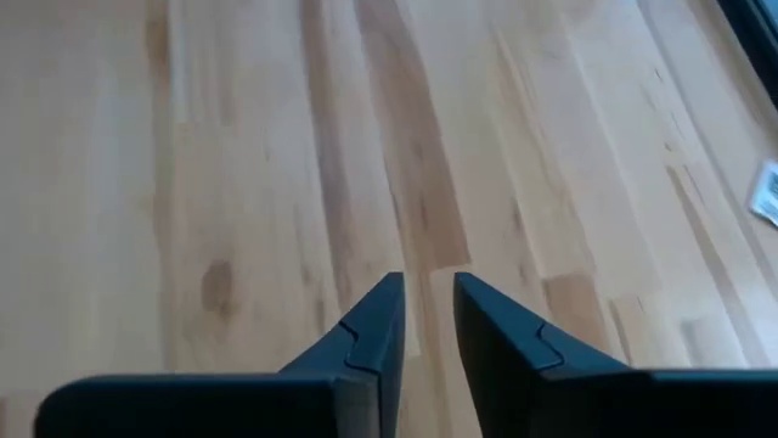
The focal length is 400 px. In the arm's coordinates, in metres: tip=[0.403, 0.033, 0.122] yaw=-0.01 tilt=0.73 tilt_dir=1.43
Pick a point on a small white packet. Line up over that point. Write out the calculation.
Small white packet: at (760, 211)
Spot straight below the gripper: (388, 332)
Error right in the picture ≈ 0.296 m
Error up in the picture ≈ 0.097 m
Picture right, in the arm's axes = (cos(yaw), sin(yaw)) = (cos(-0.01), sin(-0.01)) = (1.000, -0.010)
Picture up, in the arm's axes = (-sin(yaw), cos(yaw)) = (0.010, 1.000)
Move = error right × picture right + error up × picture up = 0.296 × (1.000, -0.010) + 0.097 × (0.010, 1.000) = (0.297, 0.094) m
Target = tip + move = (0.403, 0.033) + (0.297, 0.094) = (0.700, 0.127) m
Distance to move = √(0.297² + 0.094²) = 0.312 m
Lined up before the move (within 0.02 m)? 0.312 ≥ 0.02, so no
